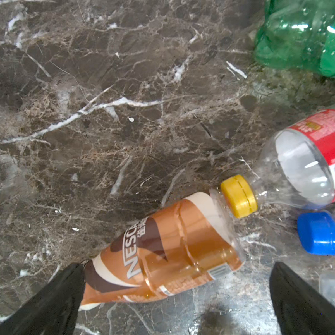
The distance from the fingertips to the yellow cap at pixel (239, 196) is 73 millimetres.
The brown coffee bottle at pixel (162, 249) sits 36 millimetres from the gripper's fingertips.
